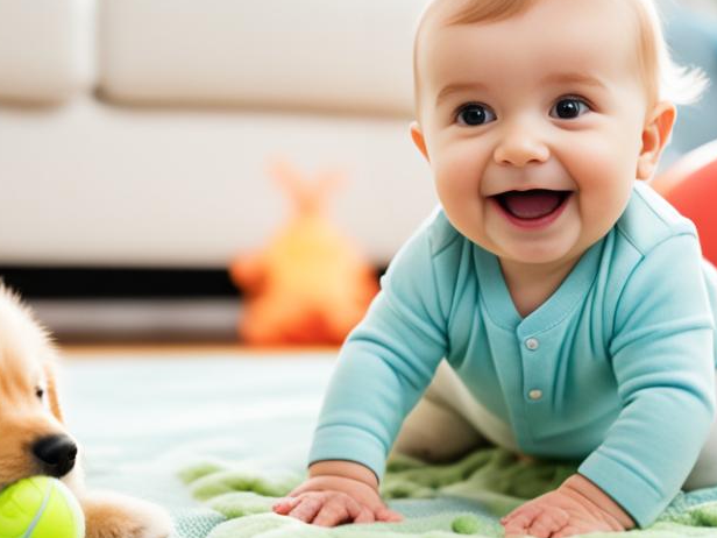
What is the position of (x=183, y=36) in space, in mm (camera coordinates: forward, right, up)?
(2364, -366, 486)

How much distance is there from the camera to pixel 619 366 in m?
0.97

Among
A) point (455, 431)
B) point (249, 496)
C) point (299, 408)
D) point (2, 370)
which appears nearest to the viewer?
point (2, 370)

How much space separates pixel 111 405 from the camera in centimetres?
162

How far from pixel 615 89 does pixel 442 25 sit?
0.50 feet

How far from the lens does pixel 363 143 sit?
101 inches

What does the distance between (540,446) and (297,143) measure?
4.90 feet

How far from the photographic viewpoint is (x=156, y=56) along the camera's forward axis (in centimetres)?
236

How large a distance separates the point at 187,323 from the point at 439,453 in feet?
6.47

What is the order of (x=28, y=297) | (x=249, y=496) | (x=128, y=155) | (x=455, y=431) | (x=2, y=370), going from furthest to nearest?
(x=28, y=297) → (x=128, y=155) → (x=455, y=431) → (x=249, y=496) → (x=2, y=370)

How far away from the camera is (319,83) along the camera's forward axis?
8.14ft

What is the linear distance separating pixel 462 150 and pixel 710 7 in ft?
11.4

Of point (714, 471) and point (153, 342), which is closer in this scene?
point (714, 471)

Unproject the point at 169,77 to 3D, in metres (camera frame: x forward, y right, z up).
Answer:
(2.37, -0.40, 0.40)

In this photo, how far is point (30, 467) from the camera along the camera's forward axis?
802mm

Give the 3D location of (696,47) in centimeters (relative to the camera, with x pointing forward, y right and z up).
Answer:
(348, 103, 67)

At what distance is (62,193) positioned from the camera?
2328 mm

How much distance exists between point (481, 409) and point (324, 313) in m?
1.43

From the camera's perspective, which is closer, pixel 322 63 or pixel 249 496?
pixel 249 496

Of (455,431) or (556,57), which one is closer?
(556,57)

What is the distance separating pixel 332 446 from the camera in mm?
979

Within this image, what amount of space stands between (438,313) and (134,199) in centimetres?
146

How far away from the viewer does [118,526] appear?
2.80ft
